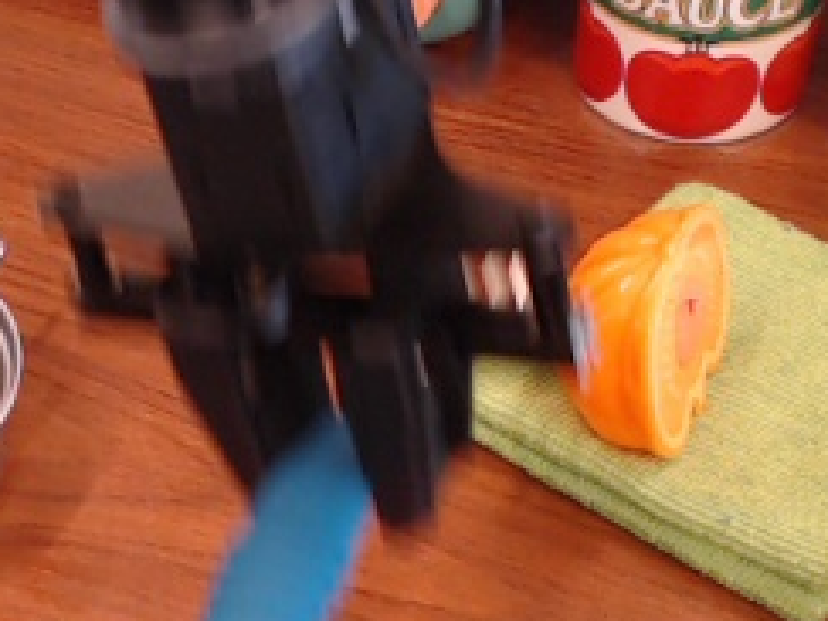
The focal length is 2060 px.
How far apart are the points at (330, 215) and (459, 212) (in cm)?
2.3
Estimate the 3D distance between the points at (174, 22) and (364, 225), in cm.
5.1
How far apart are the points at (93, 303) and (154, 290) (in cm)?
1.6
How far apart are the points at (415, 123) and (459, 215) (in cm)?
2.6
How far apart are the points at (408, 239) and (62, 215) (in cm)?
6.7
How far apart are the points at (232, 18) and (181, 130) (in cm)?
2.6
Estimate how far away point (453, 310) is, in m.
0.356
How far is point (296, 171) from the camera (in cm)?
33.2
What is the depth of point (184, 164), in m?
0.342
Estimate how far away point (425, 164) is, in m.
0.356
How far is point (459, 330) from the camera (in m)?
0.354
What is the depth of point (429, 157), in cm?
35.7
